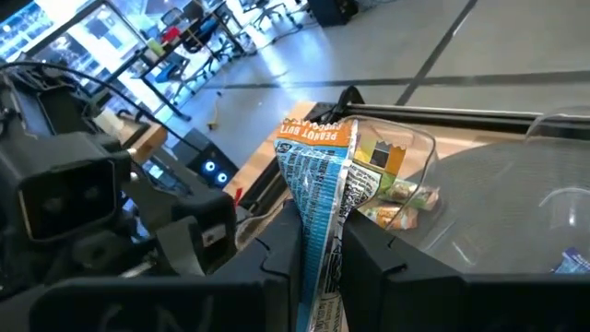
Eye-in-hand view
Q: I'd like the distance from the camera to point x=230, y=129. Use a full sentence.
A: In camera coordinates, point x=230, y=129 has a depth of 319 centimeters.
Q: Given 5.5 centimeters, is the bar at x=317, y=184 nearer the camera than that?
A: No
Q: Tell me how far it is between the bar at x=317, y=184 and the tan bars at x=401, y=199. Use a full sentence.
A: The actual distance between the bar at x=317, y=184 and the tan bars at x=401, y=199 is close to 36 centimeters.
Q: Work out how far the tan bars at x=401, y=199 is from the camera's viewpoint. Use a full sentence.
A: Seen from the camera, the tan bars at x=401, y=199 lies at a depth of 41 centimeters.
Q: please estimate depth for point x=229, y=76
Use a full sentence.
A: The estimated depth of point x=229, y=76 from the camera is 450 centimeters.
Q: ok so point x=458, y=84 and point x=238, y=21, which one is further away from the camera in this shot
Use a full sentence.
A: Of point x=458, y=84 and point x=238, y=21, the one farther from the camera is point x=238, y=21.
